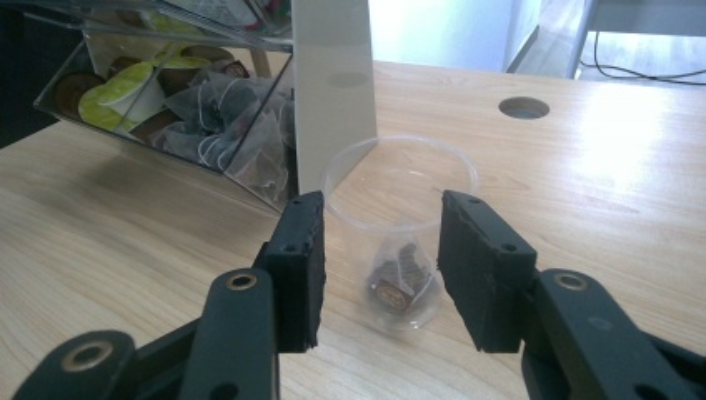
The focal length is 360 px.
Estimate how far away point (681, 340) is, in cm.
18.7
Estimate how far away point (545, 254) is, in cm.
23.8
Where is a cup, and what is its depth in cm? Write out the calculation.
Position in the image: (388, 177)
Edges: (360, 304), (413, 137)
Span in the image = sqrt((413 - 360)^2 + (304 - 137)^2) = 175 px
Actual span ≈ 10.5 cm
Distance from the camera = focal length * actual span / span in the image = 360 * 10.5 / 175 = 21.6 cm
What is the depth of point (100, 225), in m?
0.310
